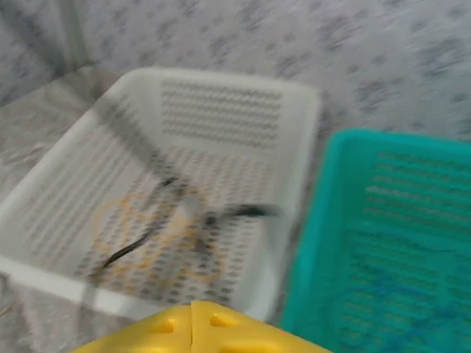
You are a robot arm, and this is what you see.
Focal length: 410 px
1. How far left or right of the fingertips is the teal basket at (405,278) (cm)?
right: 21.8 cm
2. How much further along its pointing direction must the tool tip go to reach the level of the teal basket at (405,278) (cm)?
around 24.9 cm
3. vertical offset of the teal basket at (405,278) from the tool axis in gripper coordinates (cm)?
down: 20.0 cm
